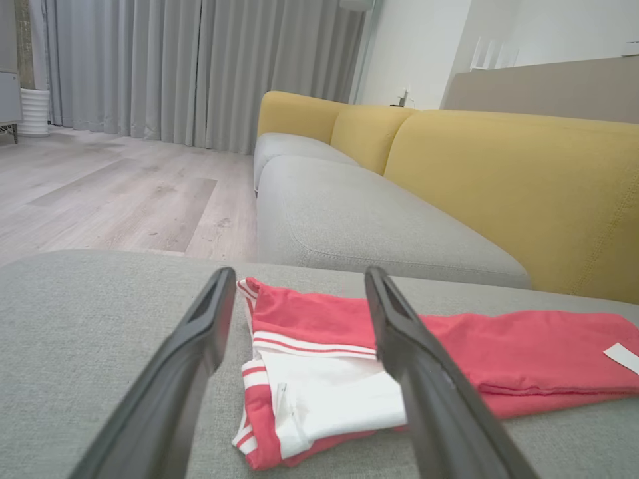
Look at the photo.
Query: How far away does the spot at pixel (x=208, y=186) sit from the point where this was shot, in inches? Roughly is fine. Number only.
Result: 81
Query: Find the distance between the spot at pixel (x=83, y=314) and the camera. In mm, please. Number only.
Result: 259
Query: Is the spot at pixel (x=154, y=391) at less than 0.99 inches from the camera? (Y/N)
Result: N.
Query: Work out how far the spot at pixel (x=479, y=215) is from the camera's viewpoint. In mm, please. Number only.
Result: 971
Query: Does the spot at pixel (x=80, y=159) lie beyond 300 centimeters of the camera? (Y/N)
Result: N.
